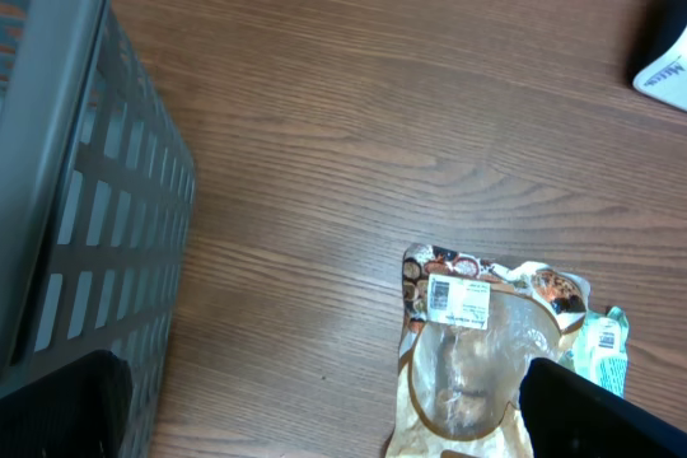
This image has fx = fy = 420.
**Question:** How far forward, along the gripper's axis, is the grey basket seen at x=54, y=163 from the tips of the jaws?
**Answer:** Around 3.0 cm

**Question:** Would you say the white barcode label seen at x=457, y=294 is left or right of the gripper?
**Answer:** Right

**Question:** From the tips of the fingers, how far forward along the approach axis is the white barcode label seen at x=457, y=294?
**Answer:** Around 21.1 cm

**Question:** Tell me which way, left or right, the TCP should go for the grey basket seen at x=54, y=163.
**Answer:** Left

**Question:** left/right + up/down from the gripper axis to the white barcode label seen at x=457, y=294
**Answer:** Right by 11.1 cm and down by 12.4 cm

